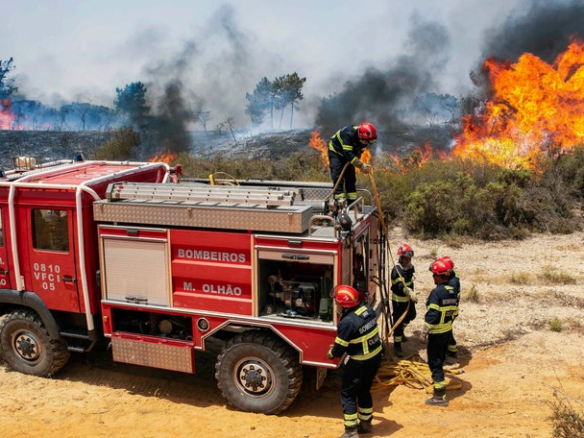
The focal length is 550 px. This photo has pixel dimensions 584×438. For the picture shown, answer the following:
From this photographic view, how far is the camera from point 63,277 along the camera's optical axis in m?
7.39

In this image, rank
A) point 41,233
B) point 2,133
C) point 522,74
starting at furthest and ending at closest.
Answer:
1. point 2,133
2. point 522,74
3. point 41,233

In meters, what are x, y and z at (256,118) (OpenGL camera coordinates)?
(-3.44, 9.84, -54.07)

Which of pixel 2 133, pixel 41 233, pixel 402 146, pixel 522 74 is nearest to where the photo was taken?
pixel 41 233

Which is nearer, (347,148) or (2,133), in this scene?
(347,148)

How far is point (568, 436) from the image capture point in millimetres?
5273

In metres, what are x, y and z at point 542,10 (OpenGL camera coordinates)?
(14.45, 12.07, -31.83)

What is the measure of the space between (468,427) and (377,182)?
45.2 ft

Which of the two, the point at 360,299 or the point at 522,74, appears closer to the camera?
the point at 360,299

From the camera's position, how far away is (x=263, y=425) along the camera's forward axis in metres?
6.55

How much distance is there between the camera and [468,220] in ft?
52.8

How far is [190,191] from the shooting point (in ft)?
22.7

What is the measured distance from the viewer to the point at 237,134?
48.4 metres

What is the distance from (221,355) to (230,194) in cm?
200

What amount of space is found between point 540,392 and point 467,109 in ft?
93.1

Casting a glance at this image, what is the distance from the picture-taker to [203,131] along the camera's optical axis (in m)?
47.9

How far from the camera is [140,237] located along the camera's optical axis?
6.93 metres

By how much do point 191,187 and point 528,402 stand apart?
16.1 feet

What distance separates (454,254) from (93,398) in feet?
32.4

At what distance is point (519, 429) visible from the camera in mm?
5969

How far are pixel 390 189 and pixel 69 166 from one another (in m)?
12.0

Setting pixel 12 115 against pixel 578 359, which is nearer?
pixel 578 359

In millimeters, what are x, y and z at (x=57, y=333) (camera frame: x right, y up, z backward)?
(-3240, -1583, -7615)
